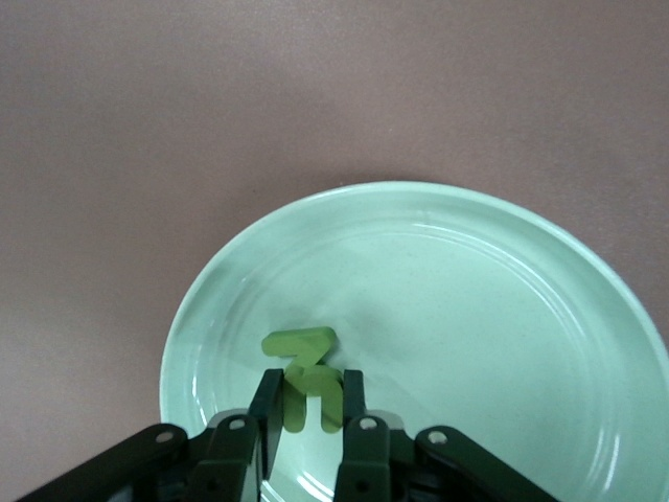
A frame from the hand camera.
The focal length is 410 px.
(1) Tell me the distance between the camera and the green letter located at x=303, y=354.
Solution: ~16.8 centimeters.
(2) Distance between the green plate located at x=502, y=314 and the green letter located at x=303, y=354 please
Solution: ~8.3 centimeters.
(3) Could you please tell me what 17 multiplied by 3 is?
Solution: 17 multiplied by 3 is 51.
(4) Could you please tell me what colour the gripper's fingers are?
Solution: The gripper's fingers are black.
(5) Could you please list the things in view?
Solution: A plate, a letter-like piece, gripper fingers and a plain surface.
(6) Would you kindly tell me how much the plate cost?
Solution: I'm sorry, but I can't tell the plate's price from a photo.
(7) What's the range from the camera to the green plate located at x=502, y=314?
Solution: ~16.4 centimeters.
